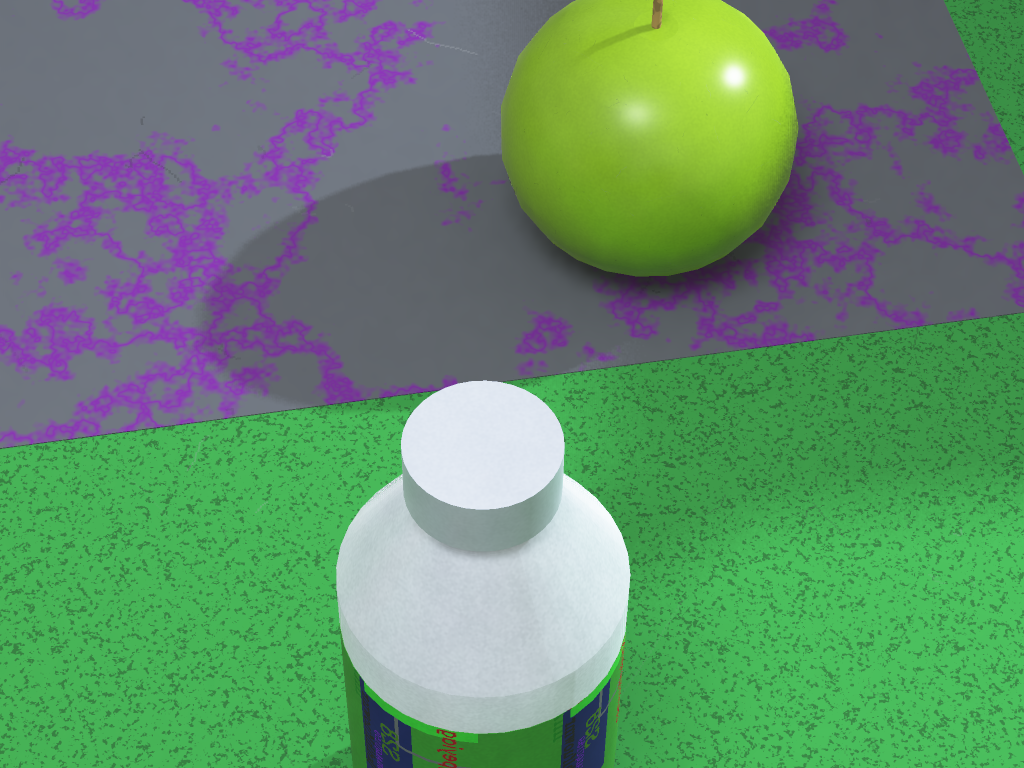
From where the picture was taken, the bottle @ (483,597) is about 411mm away.
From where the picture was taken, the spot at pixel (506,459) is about 403mm away.
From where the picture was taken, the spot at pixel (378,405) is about 582mm away.
